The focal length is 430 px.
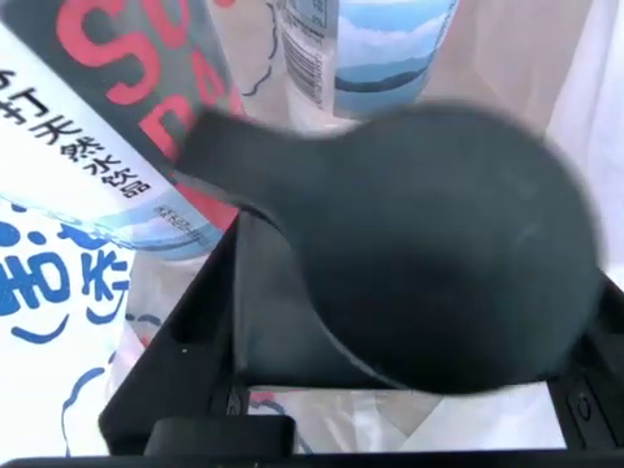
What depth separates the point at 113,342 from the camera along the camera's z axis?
0.17m

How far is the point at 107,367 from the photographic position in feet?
0.55

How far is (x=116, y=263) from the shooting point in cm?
16.7

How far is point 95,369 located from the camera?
0.17 meters
